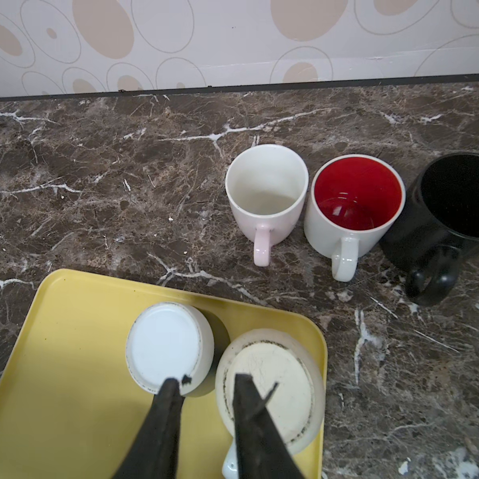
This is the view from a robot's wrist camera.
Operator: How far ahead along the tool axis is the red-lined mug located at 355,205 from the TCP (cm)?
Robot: Depth-wise, along the approach, the red-lined mug located at 355,205 lies in front of the fingers by 24.6 cm.
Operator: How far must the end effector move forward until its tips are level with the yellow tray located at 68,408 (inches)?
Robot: Along the gripper's pointing direction, the yellow tray located at 68,408 lies ahead of the fingertips by 5.5 in.
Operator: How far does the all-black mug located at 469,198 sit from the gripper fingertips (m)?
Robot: The separation between the fingertips and the all-black mug located at 469,198 measures 0.322 m.
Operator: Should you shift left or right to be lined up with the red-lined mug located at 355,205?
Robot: To bring the tool in line with the red-lined mug located at 355,205, nudge it right.
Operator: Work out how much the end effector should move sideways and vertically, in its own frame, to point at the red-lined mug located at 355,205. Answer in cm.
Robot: To center the red-lined mug located at 355,205 on the tool axis, the gripper moves 18.5 cm right and 2.7 cm down.
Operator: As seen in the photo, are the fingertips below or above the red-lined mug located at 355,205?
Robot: In the photo, the fingertips are below the red-lined mug located at 355,205.
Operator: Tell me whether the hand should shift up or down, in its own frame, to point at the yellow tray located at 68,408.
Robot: To aim directly at the yellow tray located at 68,408, the end effector must shift, in its own frame, down.
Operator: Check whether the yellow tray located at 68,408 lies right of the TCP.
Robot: no
